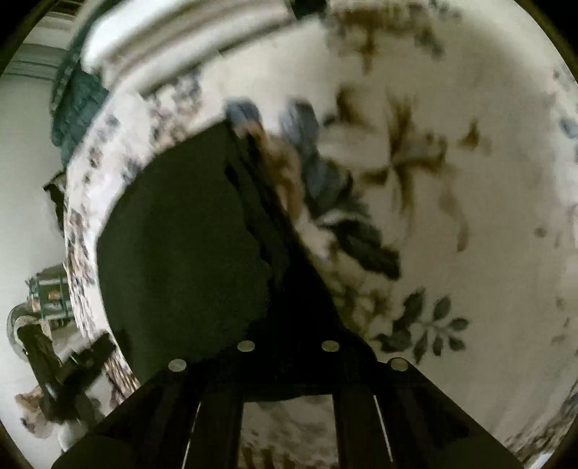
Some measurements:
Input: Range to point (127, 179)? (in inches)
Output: 11.4
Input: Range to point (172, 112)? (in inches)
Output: 9.7
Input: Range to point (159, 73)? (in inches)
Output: 8.6
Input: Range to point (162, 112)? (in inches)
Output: 10.1
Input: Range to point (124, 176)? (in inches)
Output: 11.7
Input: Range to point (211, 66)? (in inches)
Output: 8.8
